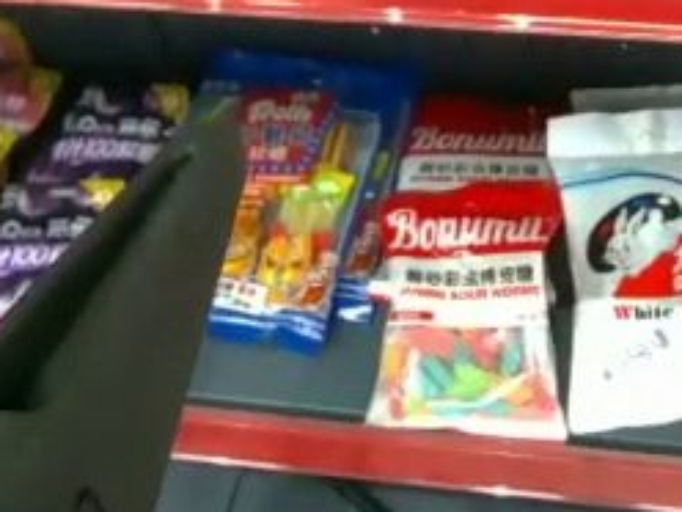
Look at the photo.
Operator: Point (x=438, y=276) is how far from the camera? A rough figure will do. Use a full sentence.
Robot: Point (x=438, y=276) sits 0.60 meters from the camera.
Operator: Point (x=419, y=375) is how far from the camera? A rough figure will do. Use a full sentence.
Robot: Point (x=419, y=375) sits 0.59 meters from the camera.
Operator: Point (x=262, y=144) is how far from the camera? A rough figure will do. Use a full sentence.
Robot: Point (x=262, y=144) sits 0.69 meters from the camera.
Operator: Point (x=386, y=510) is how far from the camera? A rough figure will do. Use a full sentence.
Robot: Point (x=386, y=510) sits 0.95 meters from the camera.
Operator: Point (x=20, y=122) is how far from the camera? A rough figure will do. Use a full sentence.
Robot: Point (x=20, y=122) sits 0.78 meters from the camera.
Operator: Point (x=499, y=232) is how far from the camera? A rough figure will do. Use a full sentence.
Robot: Point (x=499, y=232) sits 0.59 meters from the camera.
